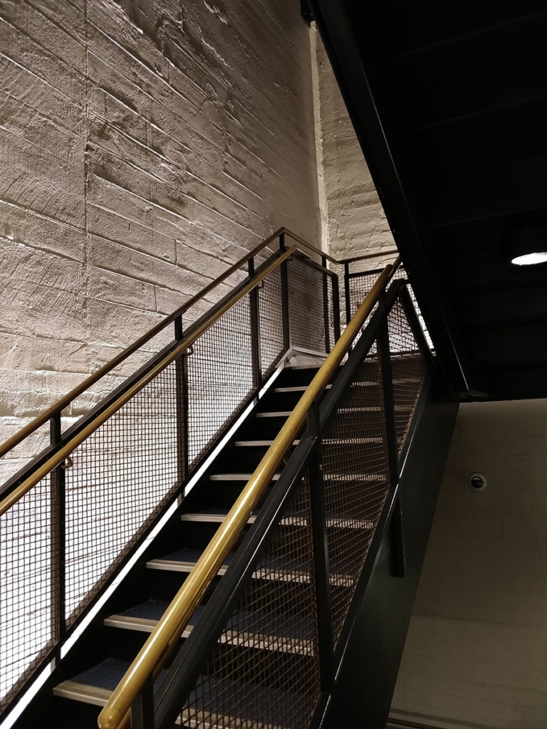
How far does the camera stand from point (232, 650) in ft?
4.46

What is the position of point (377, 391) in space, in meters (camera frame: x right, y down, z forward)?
(0.45, 0.11, 2.38)

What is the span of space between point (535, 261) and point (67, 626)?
8.41 feet

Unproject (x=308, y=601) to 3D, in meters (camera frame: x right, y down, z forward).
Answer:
(0.11, 0.75, 1.75)

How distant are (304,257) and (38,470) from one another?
115 inches

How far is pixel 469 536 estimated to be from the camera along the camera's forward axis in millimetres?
4871

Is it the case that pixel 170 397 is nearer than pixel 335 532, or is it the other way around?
pixel 335 532

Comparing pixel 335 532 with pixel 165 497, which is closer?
pixel 335 532

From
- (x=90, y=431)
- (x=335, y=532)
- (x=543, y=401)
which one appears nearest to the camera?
(x=335, y=532)

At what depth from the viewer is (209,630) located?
1210 mm

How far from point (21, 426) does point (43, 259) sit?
757mm

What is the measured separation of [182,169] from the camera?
11.7 ft

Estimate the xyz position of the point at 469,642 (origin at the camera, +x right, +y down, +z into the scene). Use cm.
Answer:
(168, 239, 477)

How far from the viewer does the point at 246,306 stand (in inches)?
140

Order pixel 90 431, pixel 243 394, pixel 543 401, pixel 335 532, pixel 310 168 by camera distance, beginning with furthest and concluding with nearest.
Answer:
pixel 310 168
pixel 543 401
pixel 243 394
pixel 90 431
pixel 335 532

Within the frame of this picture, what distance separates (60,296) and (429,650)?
4382mm

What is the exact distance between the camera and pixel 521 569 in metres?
4.68

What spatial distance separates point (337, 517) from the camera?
6.31 feet

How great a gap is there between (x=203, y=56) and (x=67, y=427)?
115 inches

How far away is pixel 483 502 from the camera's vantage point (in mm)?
4871

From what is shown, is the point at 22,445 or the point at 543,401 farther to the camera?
the point at 543,401

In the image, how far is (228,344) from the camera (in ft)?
10.9

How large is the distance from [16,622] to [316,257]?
437 centimetres
